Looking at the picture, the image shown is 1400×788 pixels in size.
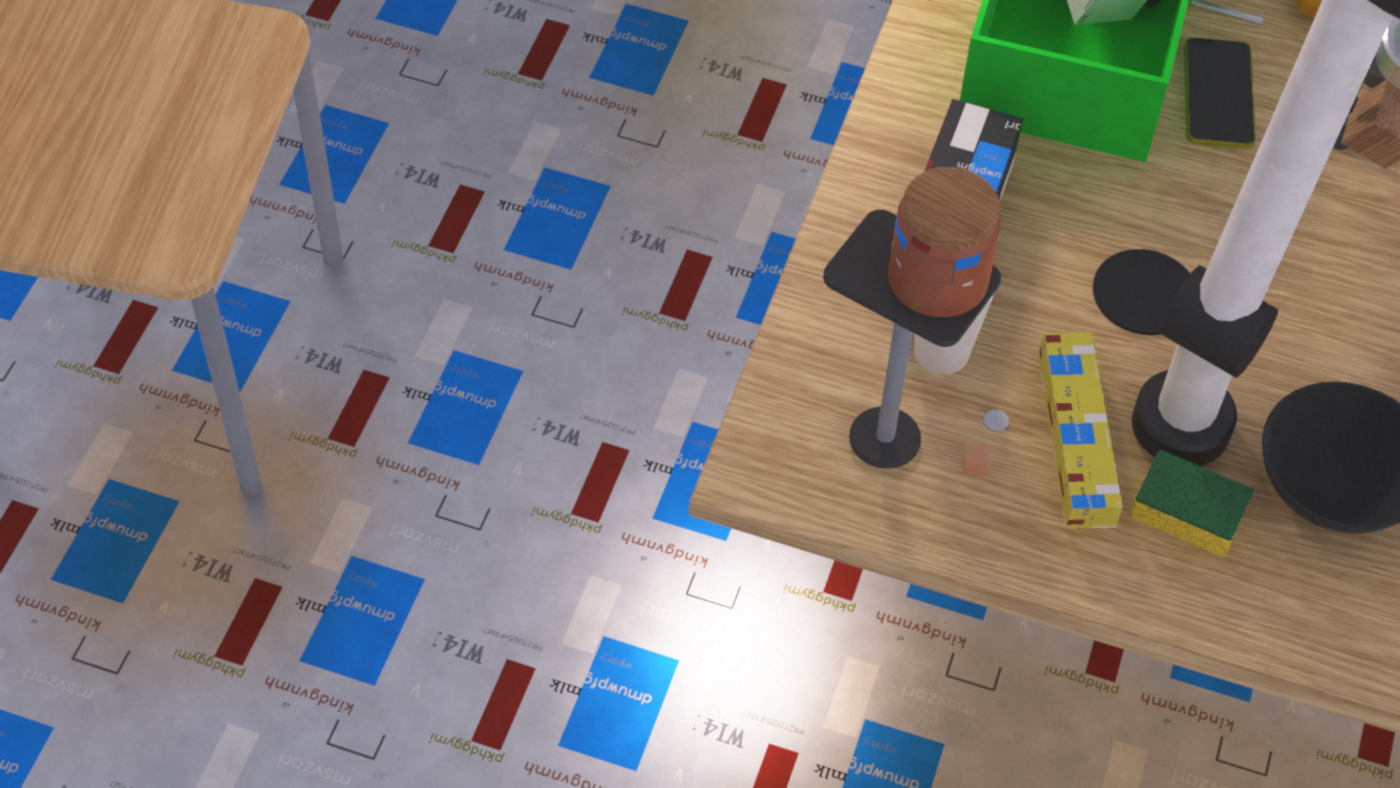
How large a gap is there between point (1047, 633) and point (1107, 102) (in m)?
0.824

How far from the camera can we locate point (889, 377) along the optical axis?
208.6 centimetres

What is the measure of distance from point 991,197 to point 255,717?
4.349 ft

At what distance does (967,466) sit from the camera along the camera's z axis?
2151mm

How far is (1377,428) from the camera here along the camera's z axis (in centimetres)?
217.1

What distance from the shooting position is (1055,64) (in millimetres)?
2306

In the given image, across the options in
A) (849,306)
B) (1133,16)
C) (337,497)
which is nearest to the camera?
(849,306)

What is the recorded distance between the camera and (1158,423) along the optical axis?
2158 mm

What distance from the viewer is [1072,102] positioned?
2342mm

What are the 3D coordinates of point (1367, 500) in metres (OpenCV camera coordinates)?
(0.620, 0.099, 2.152)

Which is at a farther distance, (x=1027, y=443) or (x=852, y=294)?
(x=1027, y=443)

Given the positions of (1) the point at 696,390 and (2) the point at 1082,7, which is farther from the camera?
(1) the point at 696,390

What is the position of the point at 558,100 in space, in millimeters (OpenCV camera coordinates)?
(-206, -427, 3374)

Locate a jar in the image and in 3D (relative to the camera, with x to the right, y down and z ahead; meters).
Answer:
(944,242), at (0.196, -0.122, 1.860)

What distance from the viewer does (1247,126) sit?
2402mm

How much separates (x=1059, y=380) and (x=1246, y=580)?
0.828ft

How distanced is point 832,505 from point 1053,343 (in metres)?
0.269

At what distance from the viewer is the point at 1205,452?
7.054ft
